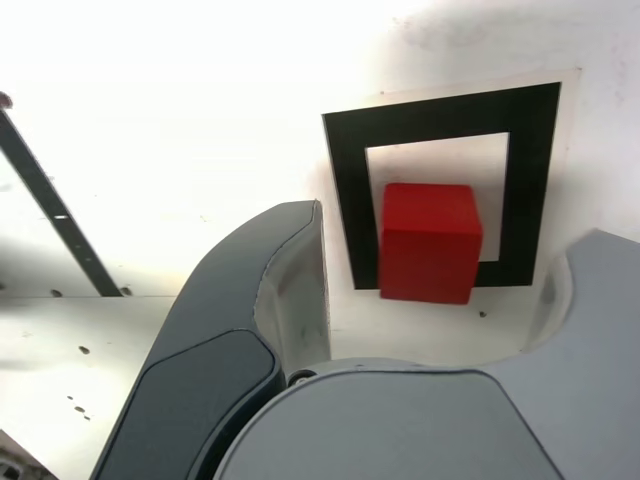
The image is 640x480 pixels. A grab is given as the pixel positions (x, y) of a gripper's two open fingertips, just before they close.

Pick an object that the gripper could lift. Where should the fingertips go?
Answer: [[360, 228], [492, 232]]

